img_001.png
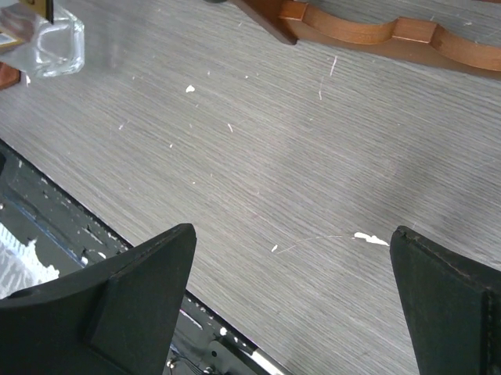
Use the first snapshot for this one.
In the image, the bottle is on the left.
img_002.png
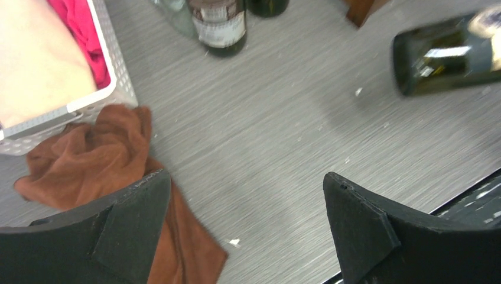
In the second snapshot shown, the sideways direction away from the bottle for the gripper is left.
